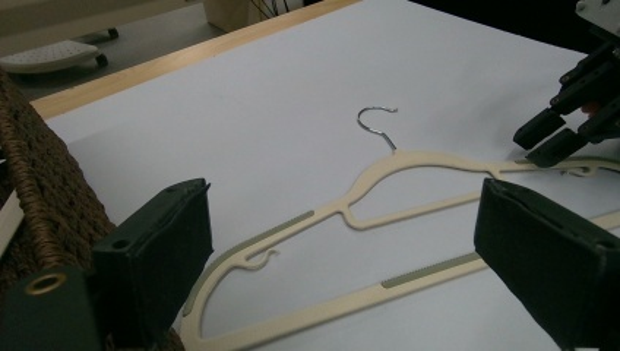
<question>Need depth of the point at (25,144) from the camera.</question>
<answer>15.3cm</answer>
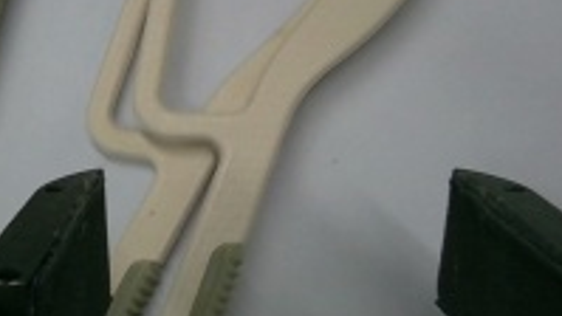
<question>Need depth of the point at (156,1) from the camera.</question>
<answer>15.6cm</answer>
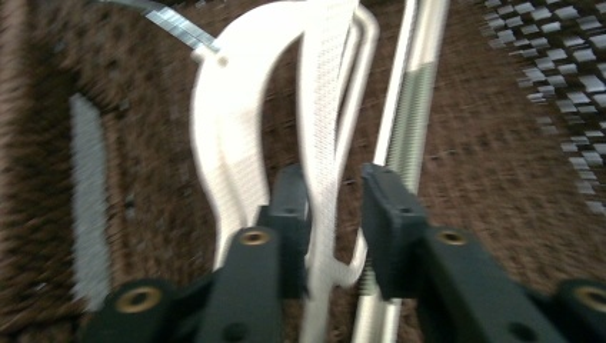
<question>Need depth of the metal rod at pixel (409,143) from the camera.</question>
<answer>20.3cm</answer>
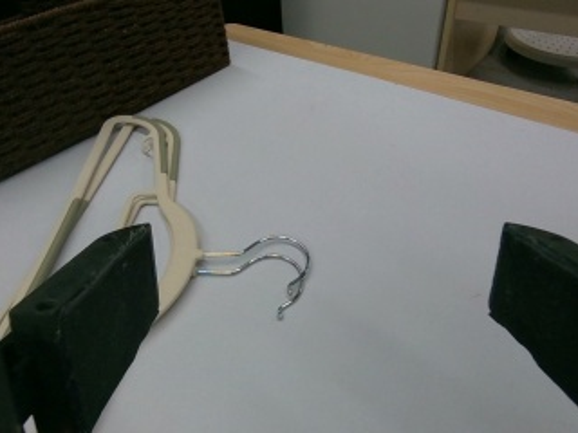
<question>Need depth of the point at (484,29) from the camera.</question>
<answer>163.4cm</answer>
